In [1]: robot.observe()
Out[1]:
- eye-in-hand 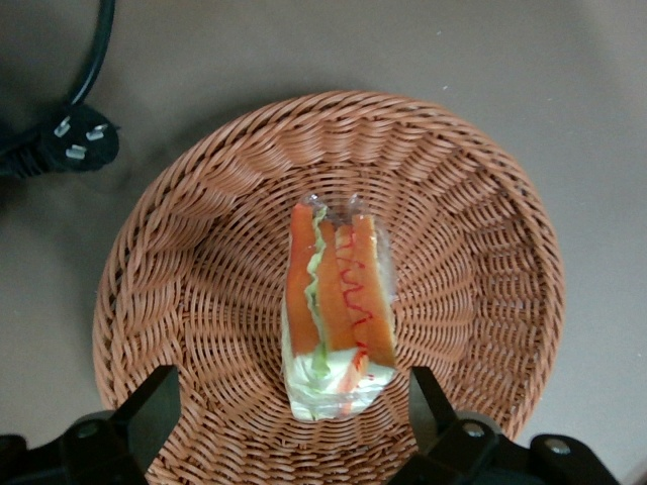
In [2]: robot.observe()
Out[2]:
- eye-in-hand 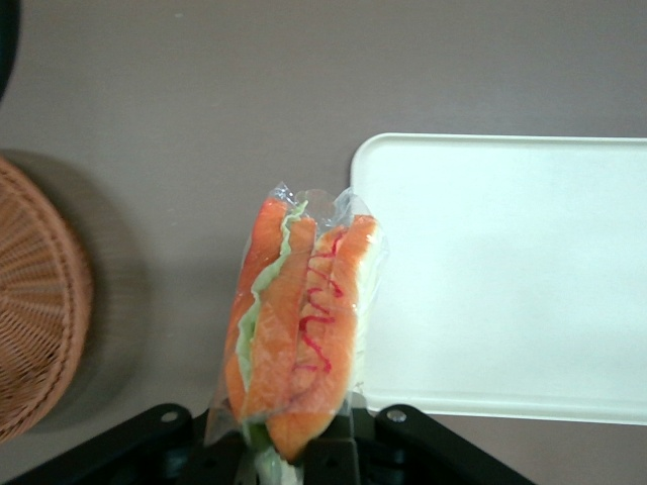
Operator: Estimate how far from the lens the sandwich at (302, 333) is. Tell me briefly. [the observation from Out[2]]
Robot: Approximately 4.3 inches.
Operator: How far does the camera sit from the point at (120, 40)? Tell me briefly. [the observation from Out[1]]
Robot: It's about 9.0 inches away.
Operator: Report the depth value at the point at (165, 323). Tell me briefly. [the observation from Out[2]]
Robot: Estimated at 15.7 inches.
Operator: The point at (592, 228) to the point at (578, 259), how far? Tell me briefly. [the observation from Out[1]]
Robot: About 1.1 inches, straight-line.
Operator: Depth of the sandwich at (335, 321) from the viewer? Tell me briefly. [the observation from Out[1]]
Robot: Maybe 6.8 inches.
